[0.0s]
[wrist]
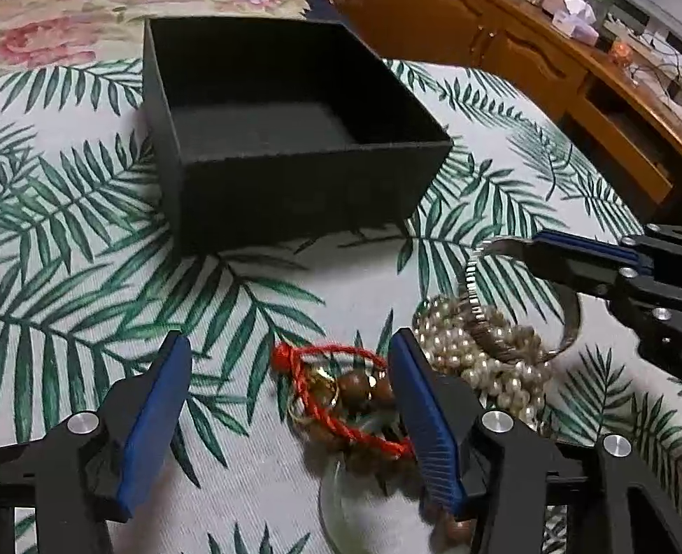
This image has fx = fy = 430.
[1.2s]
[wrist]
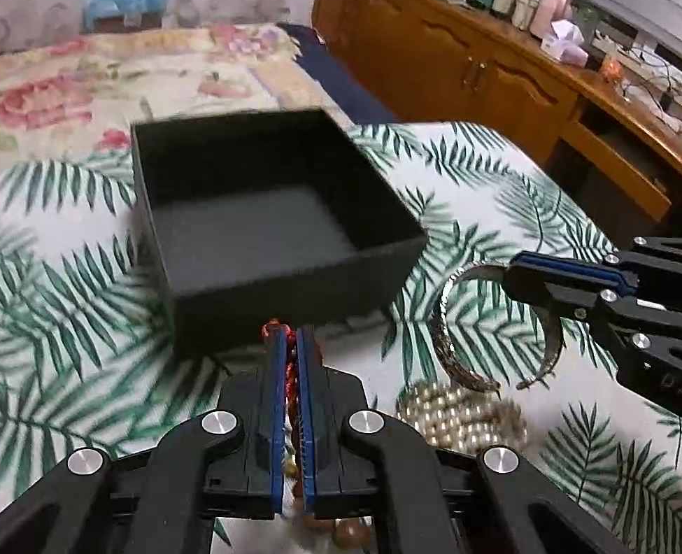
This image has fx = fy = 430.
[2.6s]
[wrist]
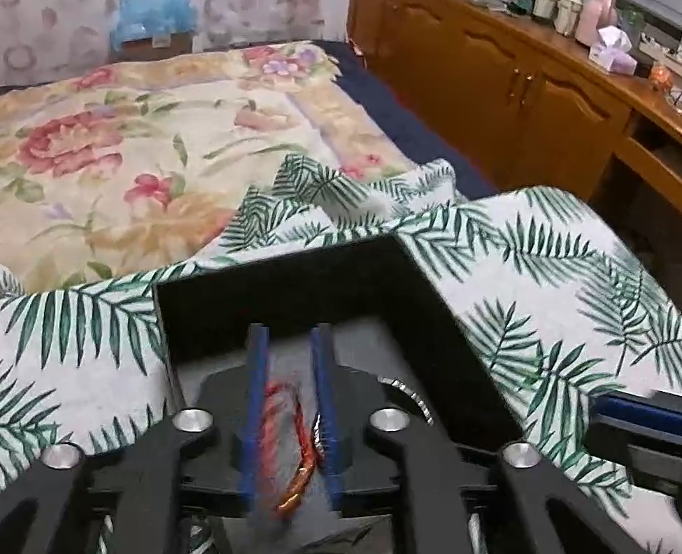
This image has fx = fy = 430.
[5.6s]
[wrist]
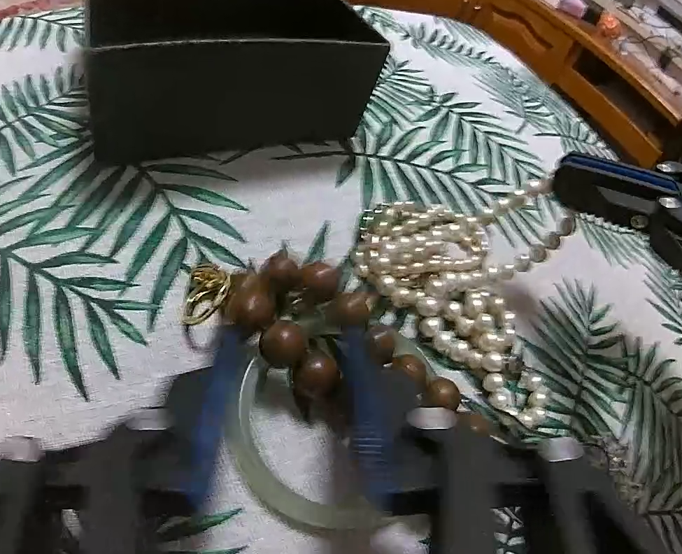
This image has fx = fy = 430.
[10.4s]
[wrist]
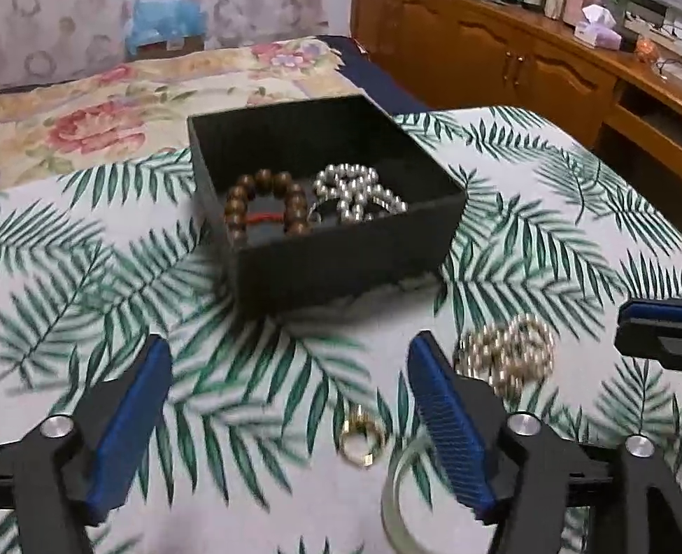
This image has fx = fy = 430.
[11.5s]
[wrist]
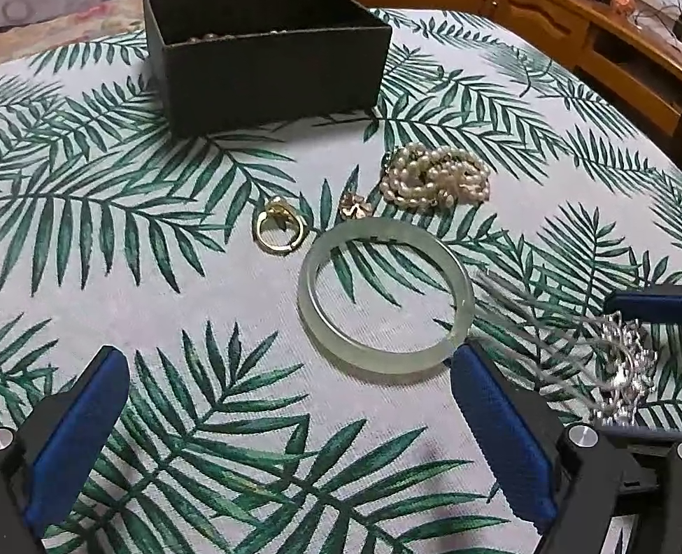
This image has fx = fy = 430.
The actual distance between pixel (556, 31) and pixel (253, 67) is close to 50.0 in.
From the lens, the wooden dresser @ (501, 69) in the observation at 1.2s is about 48.3 in away.
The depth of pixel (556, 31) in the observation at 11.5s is 40.9 in.
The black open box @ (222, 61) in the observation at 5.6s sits 5.4 in from the camera.
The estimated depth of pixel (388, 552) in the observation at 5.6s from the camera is 4.4 in.
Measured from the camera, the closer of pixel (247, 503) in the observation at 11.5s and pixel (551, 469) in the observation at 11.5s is pixel (551, 469) in the observation at 11.5s.
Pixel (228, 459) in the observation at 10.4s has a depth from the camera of 6.7 in.
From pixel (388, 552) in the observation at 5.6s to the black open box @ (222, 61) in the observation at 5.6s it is 6.9 in.
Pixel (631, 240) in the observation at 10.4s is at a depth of 12.0 in.
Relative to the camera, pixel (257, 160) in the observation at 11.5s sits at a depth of 8.3 in.
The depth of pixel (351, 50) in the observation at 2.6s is 51.0 in.
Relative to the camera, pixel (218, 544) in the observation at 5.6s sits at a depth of 3.9 in.
